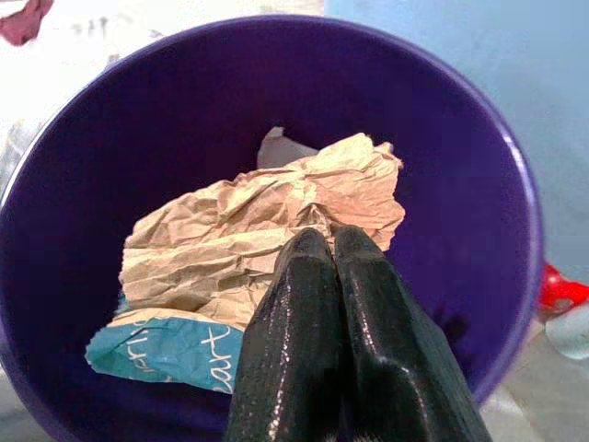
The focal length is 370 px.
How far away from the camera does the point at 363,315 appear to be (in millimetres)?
63

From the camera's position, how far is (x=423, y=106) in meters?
0.245

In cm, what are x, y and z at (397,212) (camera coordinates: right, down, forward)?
(3.7, -0.2, 13.4)

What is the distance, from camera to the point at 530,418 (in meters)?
0.618

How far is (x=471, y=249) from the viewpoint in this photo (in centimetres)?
23.2

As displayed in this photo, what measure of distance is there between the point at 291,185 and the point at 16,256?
170 millimetres

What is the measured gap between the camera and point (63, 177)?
0.235 meters

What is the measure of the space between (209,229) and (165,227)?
1.9cm

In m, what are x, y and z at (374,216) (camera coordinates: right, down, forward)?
(0.028, 0.000, 0.132)

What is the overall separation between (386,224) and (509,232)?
0.104 m

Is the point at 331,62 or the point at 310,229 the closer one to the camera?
the point at 310,229

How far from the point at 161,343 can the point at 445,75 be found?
20.7cm

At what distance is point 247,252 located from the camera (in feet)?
0.421

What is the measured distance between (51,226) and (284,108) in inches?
7.28

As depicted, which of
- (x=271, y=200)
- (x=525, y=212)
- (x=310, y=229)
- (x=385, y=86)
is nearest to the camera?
(x=310, y=229)

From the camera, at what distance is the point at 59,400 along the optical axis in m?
0.180

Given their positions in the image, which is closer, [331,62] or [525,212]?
[525,212]

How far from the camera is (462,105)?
0.223m

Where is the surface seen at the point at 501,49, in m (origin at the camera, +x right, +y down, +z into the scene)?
(0.145, -0.118, 0.260)

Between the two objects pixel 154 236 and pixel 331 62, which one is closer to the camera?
pixel 154 236

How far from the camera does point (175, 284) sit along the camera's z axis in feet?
0.434

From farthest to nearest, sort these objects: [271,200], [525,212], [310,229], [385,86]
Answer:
[385,86], [525,212], [271,200], [310,229]

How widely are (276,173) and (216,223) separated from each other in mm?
30
